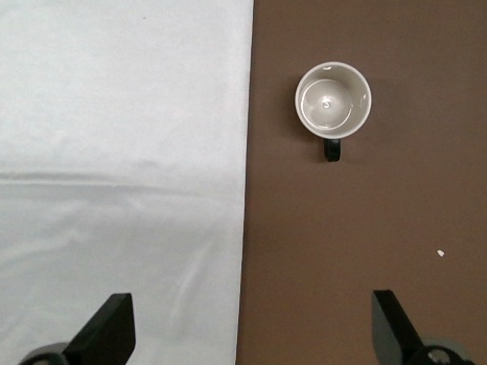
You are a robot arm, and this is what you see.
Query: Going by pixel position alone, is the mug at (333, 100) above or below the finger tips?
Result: Above.
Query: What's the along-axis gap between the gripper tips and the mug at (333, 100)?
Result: 0.431 m.
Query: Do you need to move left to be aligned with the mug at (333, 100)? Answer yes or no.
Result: No.
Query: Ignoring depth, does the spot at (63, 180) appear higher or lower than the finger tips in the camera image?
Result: Higher.
